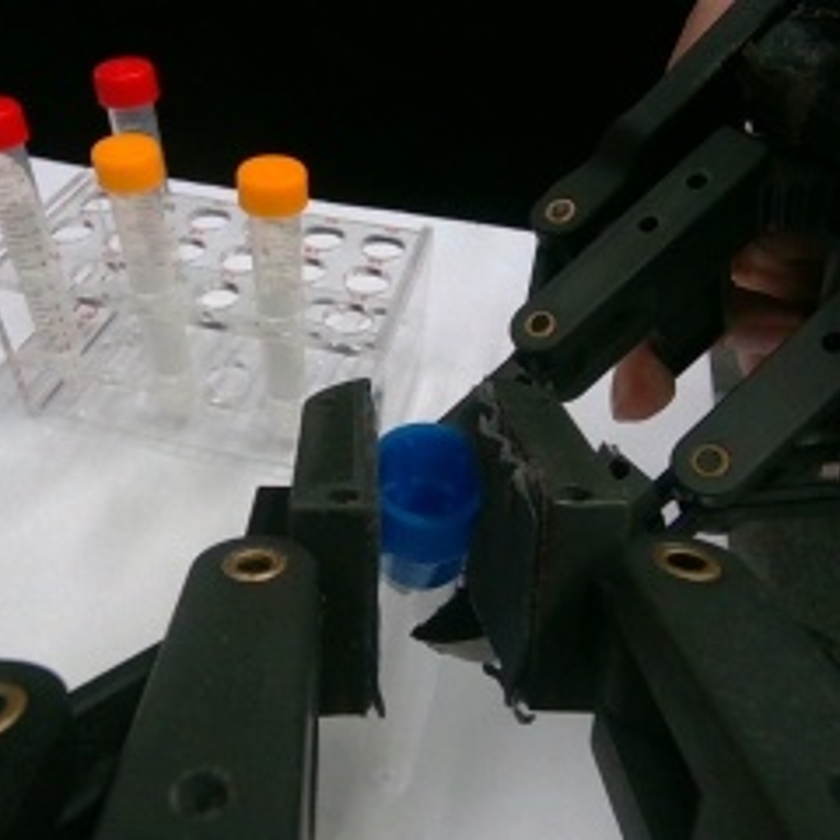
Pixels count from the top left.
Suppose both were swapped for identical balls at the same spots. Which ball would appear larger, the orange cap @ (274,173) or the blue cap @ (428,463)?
the blue cap
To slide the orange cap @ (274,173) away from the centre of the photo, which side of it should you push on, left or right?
right
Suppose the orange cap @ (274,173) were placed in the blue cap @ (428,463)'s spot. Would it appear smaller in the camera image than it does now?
no
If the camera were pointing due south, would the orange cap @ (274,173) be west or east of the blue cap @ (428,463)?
east
